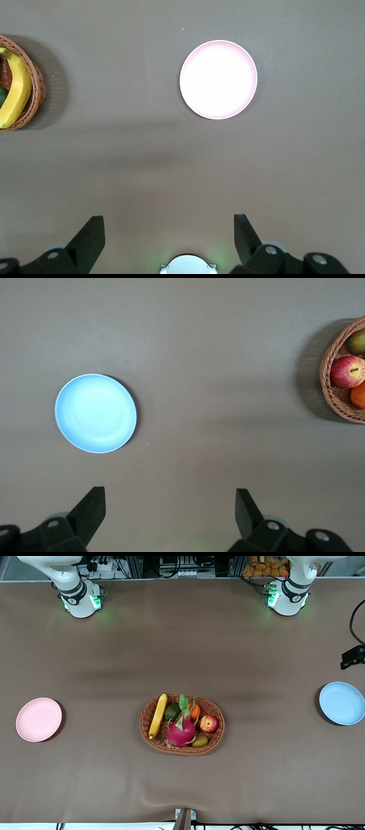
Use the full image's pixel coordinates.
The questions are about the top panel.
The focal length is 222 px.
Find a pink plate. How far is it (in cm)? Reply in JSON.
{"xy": [219, 80], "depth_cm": 57.5}
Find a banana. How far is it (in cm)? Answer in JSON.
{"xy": [16, 86], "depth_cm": 55.4}
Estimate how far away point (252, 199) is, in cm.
65.5
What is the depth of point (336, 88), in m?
0.573
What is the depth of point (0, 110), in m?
0.551
